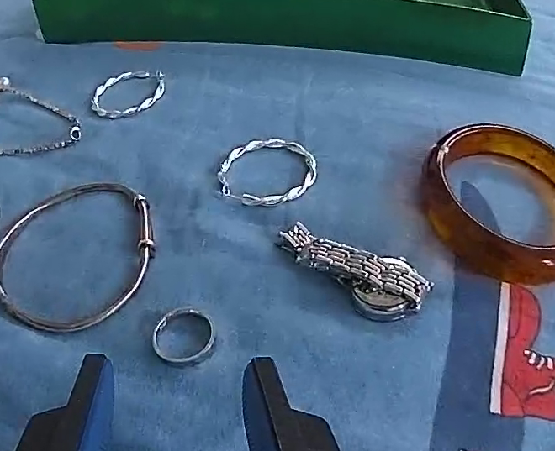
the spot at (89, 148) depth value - 9.0 inches
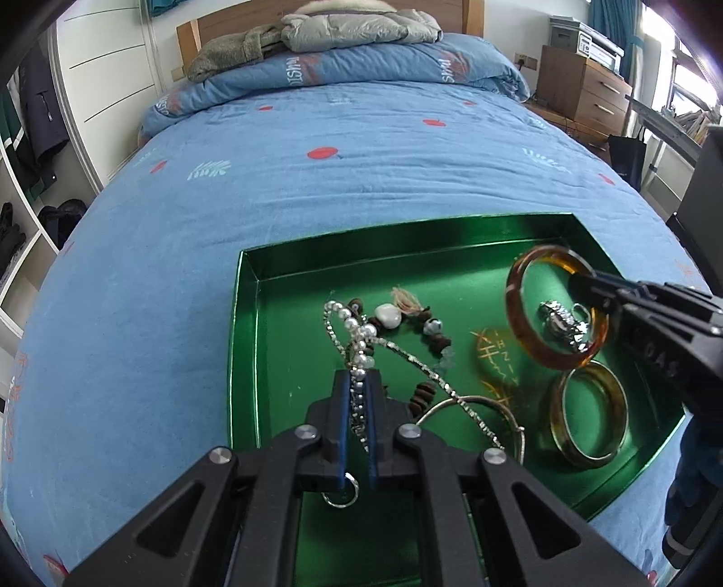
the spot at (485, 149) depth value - 14.1 inches
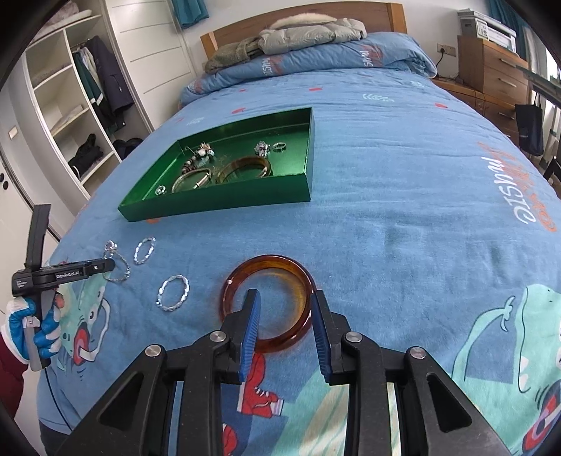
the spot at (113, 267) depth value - 9.3 inches
